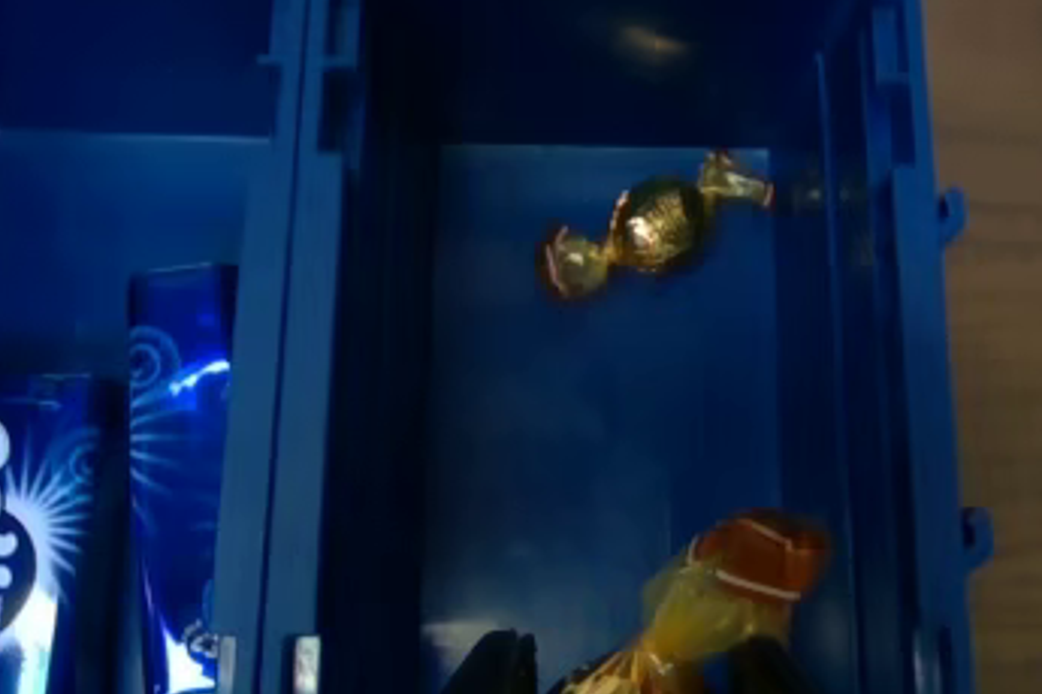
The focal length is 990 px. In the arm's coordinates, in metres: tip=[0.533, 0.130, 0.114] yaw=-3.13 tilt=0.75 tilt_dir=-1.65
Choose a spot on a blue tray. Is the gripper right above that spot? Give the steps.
Blue tray: pixel (55, 85)
Going straight down, the gripper lands at: (652, 638)
Offset right in the image ≈ -0.119 m
Offset up in the image ≈ 0.102 m
Image right, in the arm's axes = (cos(yaw), sin(yaw)) = (cos(-3.13), sin(-3.13)) = (-1.000, -0.012)
Image up, in the arm's axes = (-sin(yaw), cos(yaw)) = (0.012, -1.000)
Move = offset right × image right + offset up × image up = -0.119 × (-1.000, -0.012) + 0.102 × (0.012, -1.000) = (0.120, -0.101) m
Goal = tip + move = (0.533, 0.130) + (0.120, -0.101) = (0.653, 0.029) m
Length of the move = √(0.120² + (-0.101)²) = 0.157 m
Lined up (within 0.02 m)? 0.157 ≥ 0.02, so no
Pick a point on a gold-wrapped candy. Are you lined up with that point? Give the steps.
Gold-wrapped candy: pixel (650, 239)
Going straight down, the gripper lands at: (652, 638)
Offset right in the image ≈ 0.007 m
Offset up in the image ≈ 0.080 m
Image right, in the arm's axes = (cos(yaw), sin(yaw)) = (cos(-3.13), sin(-3.13)) = (-1.000, -0.012)
Image up, in the arm's axes = (-sin(yaw), cos(yaw)) = (0.012, -1.000)
Move = offset right × image right + offset up × image up = 0.007 × (-1.000, -0.012) + 0.080 × (0.012, -1.000) = (-0.006, -0.080) m
Goal = tip + move = (0.533, 0.130) + (-0.006, -0.080) = (0.527, 0.050) m
Length of the move = √((-0.006)² + (-0.080)²) = 0.080 m
Lined up (within 0.02 m)? 0.080 ≥ 0.02, so no
